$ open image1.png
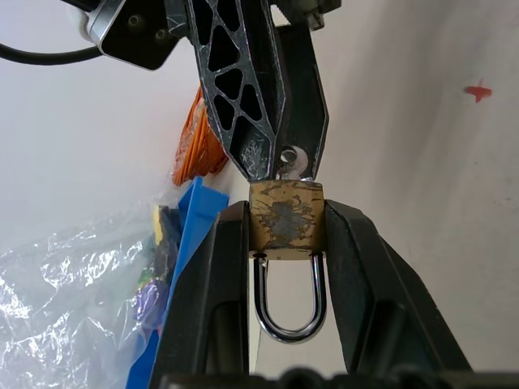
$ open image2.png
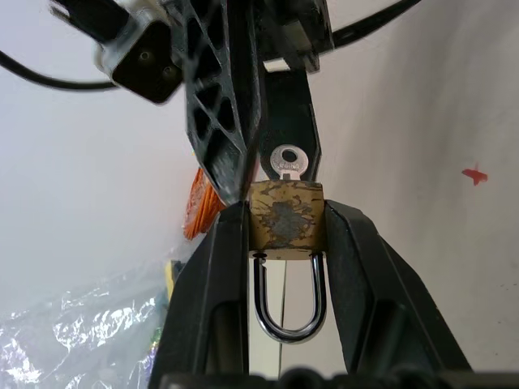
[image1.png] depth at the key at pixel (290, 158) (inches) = 4.0
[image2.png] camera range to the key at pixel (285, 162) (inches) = 4.6
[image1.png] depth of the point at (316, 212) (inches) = 3.5
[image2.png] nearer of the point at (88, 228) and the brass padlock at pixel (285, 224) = brass padlock at pixel (285, 224)
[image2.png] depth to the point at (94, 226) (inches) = 24.2
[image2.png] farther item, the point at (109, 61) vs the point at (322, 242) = point at (109, 61)
